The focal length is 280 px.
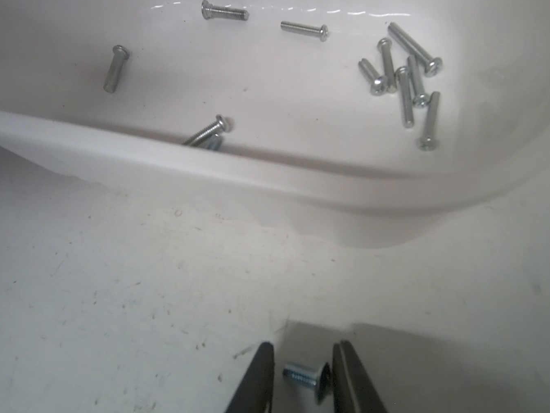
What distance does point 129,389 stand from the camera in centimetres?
11.1

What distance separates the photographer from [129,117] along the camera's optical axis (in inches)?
6.63

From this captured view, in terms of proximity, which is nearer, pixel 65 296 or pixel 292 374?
pixel 292 374

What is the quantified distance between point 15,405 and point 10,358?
0.02 metres

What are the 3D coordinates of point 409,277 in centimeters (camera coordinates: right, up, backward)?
(5.4, -2.6, -10.6)

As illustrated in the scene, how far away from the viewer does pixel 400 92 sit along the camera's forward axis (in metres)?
0.14

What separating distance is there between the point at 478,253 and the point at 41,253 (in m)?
0.20

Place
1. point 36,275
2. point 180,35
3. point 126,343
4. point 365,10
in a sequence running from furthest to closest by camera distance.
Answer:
1. point 180,35
2. point 365,10
3. point 36,275
4. point 126,343

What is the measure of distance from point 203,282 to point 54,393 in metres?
0.07

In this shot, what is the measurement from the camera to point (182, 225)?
0.13 meters

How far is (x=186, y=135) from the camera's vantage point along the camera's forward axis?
15.5 centimetres

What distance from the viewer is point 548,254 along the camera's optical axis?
10.0 cm

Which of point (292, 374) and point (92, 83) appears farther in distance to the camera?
point (92, 83)

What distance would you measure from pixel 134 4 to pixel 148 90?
6.6 cm

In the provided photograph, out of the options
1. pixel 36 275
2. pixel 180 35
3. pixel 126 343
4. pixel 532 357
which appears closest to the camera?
pixel 532 357

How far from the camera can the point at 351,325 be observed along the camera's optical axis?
0.10m

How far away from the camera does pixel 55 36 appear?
17.2 cm

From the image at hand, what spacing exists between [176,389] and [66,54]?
0.19 meters

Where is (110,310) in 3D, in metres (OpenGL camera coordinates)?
(-0.069, -0.041, -0.125)

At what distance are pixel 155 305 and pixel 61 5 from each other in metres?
0.17

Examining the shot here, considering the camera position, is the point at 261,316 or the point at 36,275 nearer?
the point at 261,316

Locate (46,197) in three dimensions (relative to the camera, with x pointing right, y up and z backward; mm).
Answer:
(-118, 5, -156)

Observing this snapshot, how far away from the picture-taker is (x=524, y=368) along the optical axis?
88 millimetres
